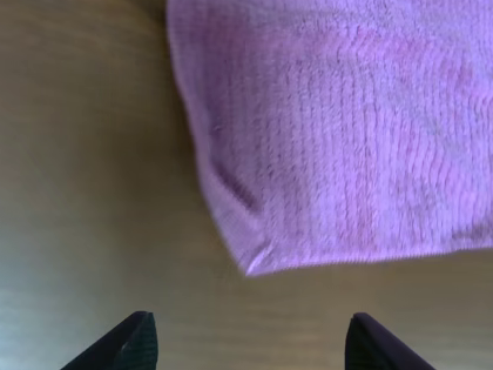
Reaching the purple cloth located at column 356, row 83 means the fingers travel 0.07 m to the right, 0.03 m up and 0.18 m forward.
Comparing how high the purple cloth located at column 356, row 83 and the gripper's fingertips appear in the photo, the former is higher.
